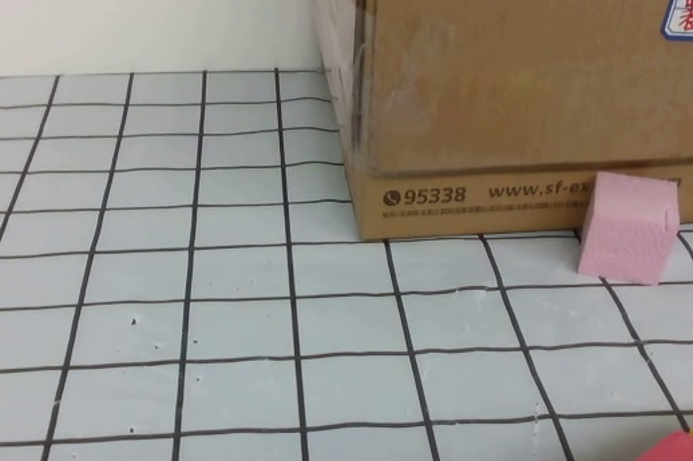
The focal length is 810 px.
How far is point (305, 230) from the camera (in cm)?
41.2
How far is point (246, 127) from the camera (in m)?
0.498
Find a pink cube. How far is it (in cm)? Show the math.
Position in the image: (633, 215)
Edges: (623, 281), (638, 178)
Span in the image = √((638 − 623)² + (281 − 178)²) = 104 px
True span ≈ 4.8 cm
Distance from the camera = focal length × true span ÷ span in the image = 810 × 4.8 ÷ 104 = 37.4 cm
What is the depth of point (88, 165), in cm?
46.9
